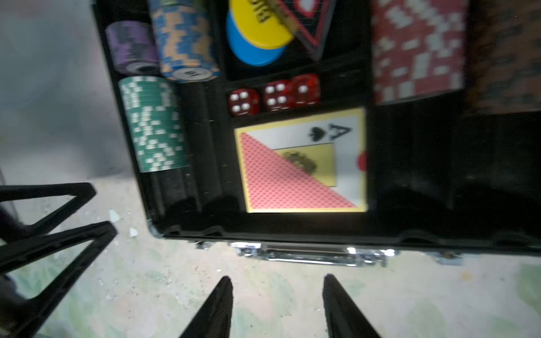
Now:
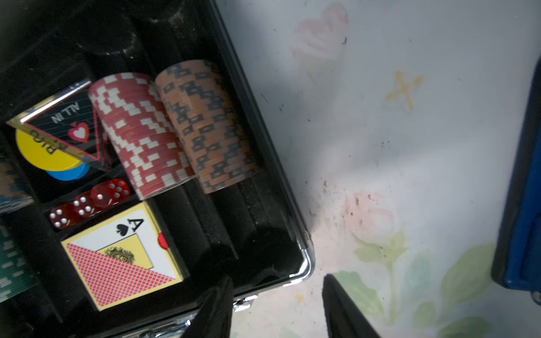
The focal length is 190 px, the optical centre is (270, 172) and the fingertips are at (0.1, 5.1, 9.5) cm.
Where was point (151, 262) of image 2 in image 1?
[335, 181]
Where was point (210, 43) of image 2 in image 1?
out of view
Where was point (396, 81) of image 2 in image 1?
out of view
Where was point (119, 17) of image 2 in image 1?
out of view
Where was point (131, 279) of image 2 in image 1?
[301, 191]
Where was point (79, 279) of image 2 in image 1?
[239, 174]
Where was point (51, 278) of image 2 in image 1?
[201, 165]
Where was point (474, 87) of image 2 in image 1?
out of view
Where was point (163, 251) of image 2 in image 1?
[358, 173]
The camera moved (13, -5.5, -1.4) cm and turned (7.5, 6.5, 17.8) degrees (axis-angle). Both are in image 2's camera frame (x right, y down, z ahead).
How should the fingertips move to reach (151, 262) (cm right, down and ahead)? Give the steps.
In image 1: (335, 181)
Lens distortion: small
With the camera's turn undone = (335, 181) rotated by (-7.5, -6.5, -17.8) degrees = (316, 188)
Parallax in x = 316 − 151 = 165 px
Pixels from centre = 316 − 270 = 46 px
Depth = (focal length × move right − pixels from centre × move ahead) ÷ parallax = (190 × 13 − 46 × (-1.4)) ÷ 165 = (2470 − (-64.4)) ÷ 165 = 2534.4 ÷ 165 = 15.4 cm
Right of the camera ≈ -9.7 cm
Down from the camera ≈ 6.8 cm
From the fingertips = (right, down, depth) − fingertips = (-9.7, 6.8, 15.4) − (0.1, 5.1, 9.5) = (-9.8, 1.7, 5.9) cm
Between the fingers? no
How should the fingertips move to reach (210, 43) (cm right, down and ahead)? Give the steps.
In image 1: out of view, so can't triangulate
Depth by eye ≈ 13.7 cm
Right of the camera ≈ -4.4 cm
Down from the camera ≈ -8.7 cm
From the fingertips = (right, down, depth) − fingertips = (-4.4, -8.7, 13.7) − (0.1, 5.1, 9.5) = (-4.5, -13.8, 4.2) cm
Between the fingers? no
